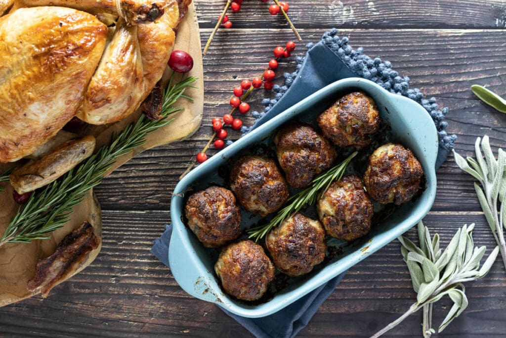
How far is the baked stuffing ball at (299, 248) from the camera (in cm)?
70.4
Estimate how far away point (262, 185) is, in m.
0.70
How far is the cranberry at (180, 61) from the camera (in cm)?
69.3
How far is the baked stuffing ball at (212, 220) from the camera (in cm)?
69.5
